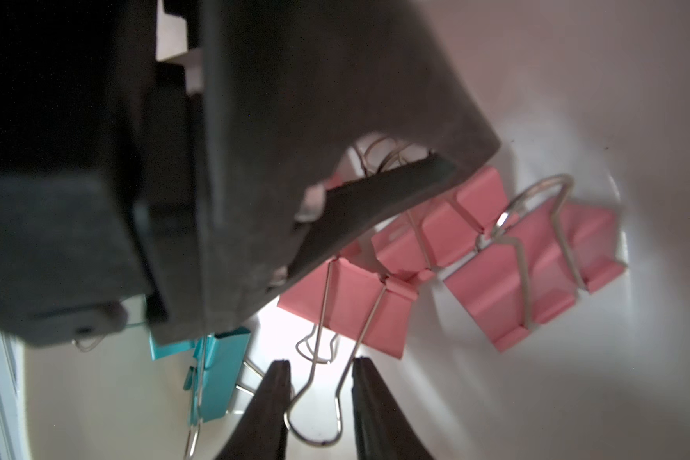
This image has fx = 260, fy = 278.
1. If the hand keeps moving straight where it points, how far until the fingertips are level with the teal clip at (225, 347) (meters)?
The along-axis distance from the fingertips to the teal clip at (225, 347) works out to 0.030 meters.
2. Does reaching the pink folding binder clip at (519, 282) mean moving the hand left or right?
Aligning the TCP with the pink folding binder clip at (519, 282) requires a shift to the right.
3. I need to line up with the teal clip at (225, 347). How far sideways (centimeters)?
To be in line with the teal clip at (225, 347), the fingertips should slide 4.6 centimeters to the left.
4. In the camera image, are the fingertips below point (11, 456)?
No.
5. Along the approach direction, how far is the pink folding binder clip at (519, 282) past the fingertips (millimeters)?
Along the tool axis, the pink folding binder clip at (519, 282) sits beyond the tool tip by 9 millimeters.
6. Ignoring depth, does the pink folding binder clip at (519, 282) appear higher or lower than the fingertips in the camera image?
In the camera image, the pink folding binder clip at (519, 282) appears higher than the fingertips.
